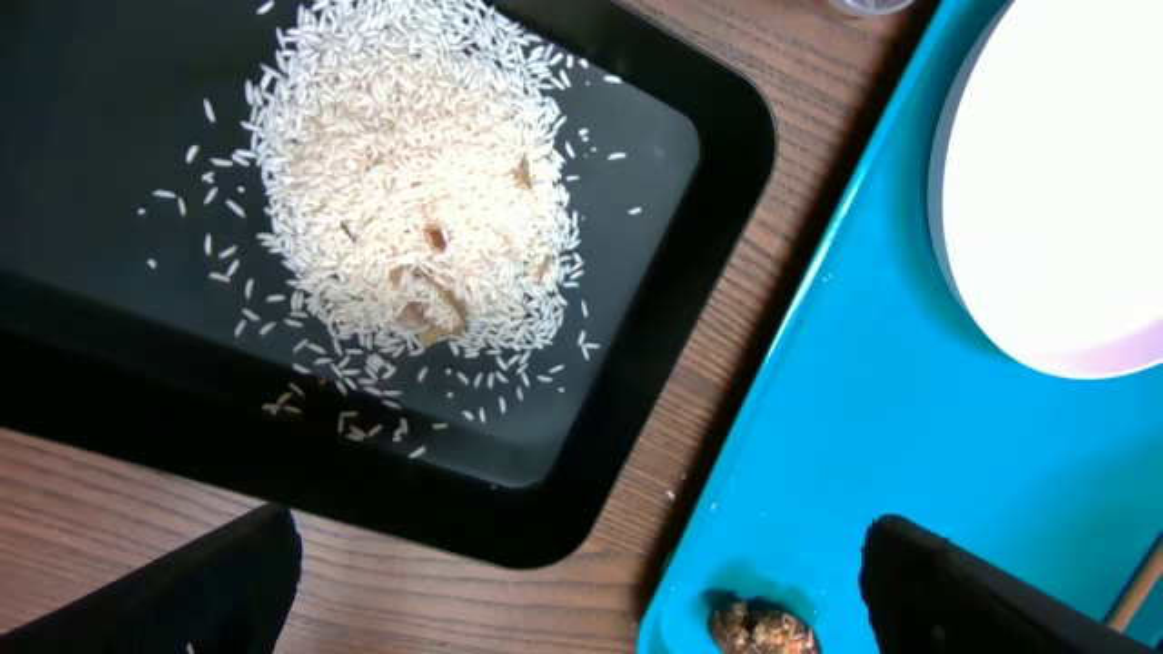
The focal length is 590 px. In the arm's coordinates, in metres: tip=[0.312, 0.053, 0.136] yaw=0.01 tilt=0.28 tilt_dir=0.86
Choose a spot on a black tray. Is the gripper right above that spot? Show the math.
Black tray: pixel (139, 387)
Spot straight below the gripper: (514, 326)
Error right in the image: about -0.133 m
Error up in the image: about -0.018 m
Image right, in the arm's axes = (cos(yaw), sin(yaw)) = (cos(0.01), sin(0.01)) = (1.000, 0.010)
Image up, in the arm's axes = (-sin(yaw), cos(yaw)) = (-0.010, 1.000)
Move = error right * image right + error up * image up = -0.133 * (1.000, 0.010) + (-0.018) * (-0.010, 1.000) = (-0.133, -0.019) m
Goal = tip + move = (0.312, 0.053) + (-0.133, -0.019) = (0.179, 0.034) m
Length of the move = sqrt((-0.133)^2 + (-0.019)^2) = 0.134 m
Lined up (within 0.02 m)? 0.134 >= 0.02, so no
